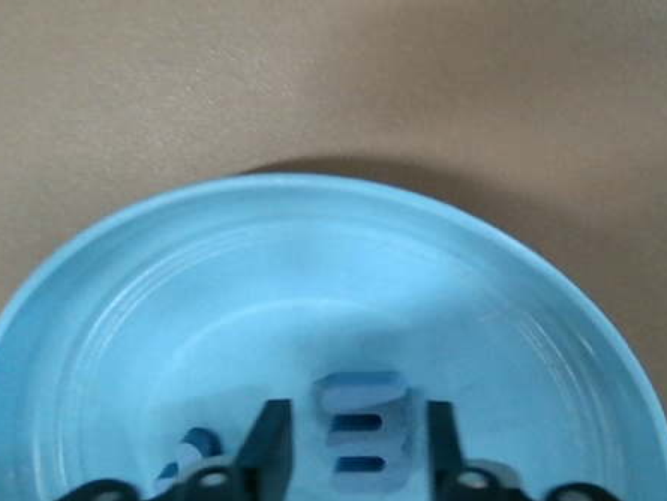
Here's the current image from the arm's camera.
Looking at this photo, what's the depth of pixel (230, 150)?
Options: 7.9 cm | 73.5 cm | 34.9 cm | 16.6 cm
=> 16.6 cm
Compute the depth of pixel (582, 156) in camera coordinates.
Options: 14.9 cm | 31.0 cm | 3.4 cm | 7.2 cm
=> 14.9 cm
i need the depth for pixel (352, 324)
Options: 8.3 cm | 16.9 cm | 4.0 cm | 34.7 cm
=> 16.9 cm
which of pixel (92, 489) and pixel (597, 381) does the camera see from farther away
Options: pixel (597, 381) | pixel (92, 489)
=> pixel (597, 381)
What distance separates pixel (547, 306) from pixel (352, 324)?
Options: 5.5 cm | 10.4 cm
=> 5.5 cm
How far is pixel (360, 213) from me, looking through this camera?
Options: 8.5 cm | 14.9 cm
=> 14.9 cm
